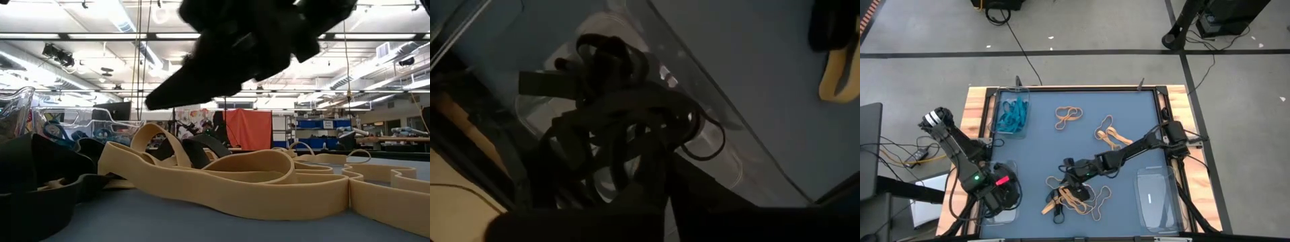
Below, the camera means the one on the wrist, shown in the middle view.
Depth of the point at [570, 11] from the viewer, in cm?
It's roughly 19.4 centimetres from the lens.
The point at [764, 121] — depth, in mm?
It's 221 millimetres away.
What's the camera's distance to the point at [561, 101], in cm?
Depth: 21.5 centimetres.
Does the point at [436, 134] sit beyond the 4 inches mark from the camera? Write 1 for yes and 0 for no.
1
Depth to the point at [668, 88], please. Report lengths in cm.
The camera is 21.1 centimetres from the point at [668, 88].
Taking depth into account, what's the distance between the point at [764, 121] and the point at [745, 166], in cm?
About 5.2 centimetres apart.
